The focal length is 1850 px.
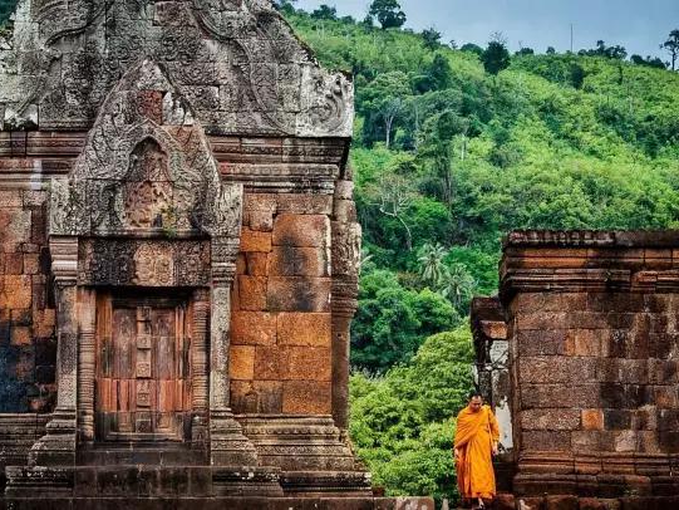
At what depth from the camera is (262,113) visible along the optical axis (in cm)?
1699

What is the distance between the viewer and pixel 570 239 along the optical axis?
61.8 ft

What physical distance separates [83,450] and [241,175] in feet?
9.66

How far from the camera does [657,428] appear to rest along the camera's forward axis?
18.8 metres

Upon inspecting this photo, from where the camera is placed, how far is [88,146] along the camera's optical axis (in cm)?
1621

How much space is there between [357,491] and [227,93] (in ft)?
12.7

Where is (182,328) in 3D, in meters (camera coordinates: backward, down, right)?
(-16.28, 0.65, -1.38)

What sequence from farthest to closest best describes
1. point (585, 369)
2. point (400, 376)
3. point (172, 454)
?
point (400, 376) → point (585, 369) → point (172, 454)

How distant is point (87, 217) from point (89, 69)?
164 cm

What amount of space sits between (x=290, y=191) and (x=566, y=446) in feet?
13.3

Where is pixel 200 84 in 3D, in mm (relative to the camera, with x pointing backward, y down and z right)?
(-17002, -1567, -1284)

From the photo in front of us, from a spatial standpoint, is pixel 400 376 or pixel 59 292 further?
pixel 400 376

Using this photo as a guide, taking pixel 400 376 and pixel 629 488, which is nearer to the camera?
pixel 629 488

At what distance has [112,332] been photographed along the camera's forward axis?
1624cm

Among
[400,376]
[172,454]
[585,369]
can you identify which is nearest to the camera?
[172,454]

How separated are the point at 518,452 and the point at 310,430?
3.20 meters

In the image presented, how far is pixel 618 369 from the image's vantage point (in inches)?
742

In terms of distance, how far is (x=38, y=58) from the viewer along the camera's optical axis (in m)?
17.0

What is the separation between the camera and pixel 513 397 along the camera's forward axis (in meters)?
19.3

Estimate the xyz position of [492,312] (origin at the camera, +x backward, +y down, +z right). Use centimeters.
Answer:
(-2112, 65, 175)

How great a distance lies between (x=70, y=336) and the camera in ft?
52.5

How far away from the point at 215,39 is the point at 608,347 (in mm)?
5201

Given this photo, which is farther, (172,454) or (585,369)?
(585,369)
